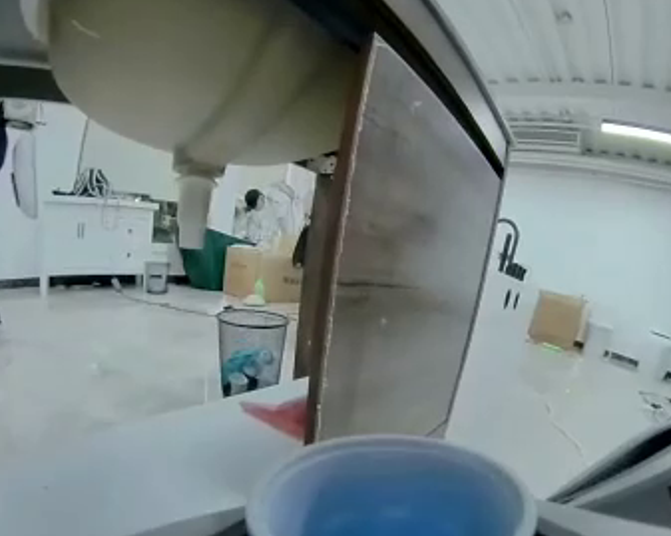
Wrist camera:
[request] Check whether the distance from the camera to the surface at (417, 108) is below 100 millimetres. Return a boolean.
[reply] False
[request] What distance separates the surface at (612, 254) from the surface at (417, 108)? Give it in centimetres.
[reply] About 462.6 centimetres.
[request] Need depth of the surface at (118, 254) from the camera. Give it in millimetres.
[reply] About 2545 millimetres.
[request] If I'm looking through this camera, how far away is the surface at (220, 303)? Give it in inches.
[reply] About 98.7 inches.
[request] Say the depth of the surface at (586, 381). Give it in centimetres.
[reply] About 164.5 centimetres.
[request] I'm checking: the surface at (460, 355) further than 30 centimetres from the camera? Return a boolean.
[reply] True
